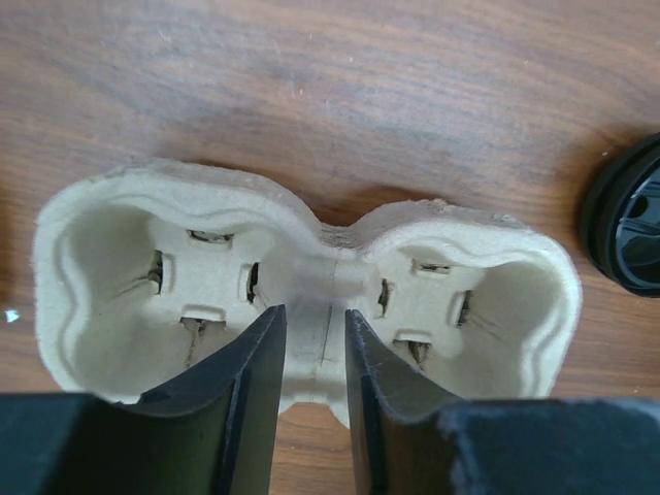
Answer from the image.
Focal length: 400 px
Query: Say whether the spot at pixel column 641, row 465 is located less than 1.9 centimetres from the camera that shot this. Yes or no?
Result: No
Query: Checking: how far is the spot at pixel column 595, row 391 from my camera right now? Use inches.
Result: Close to 11.2 inches.
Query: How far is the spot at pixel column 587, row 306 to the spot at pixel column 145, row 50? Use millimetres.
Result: 291 millimetres
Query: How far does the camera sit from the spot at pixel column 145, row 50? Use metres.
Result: Close to 0.183 metres.
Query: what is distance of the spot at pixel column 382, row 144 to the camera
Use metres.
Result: Close to 0.209 metres.
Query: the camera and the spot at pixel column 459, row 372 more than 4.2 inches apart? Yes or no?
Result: Yes
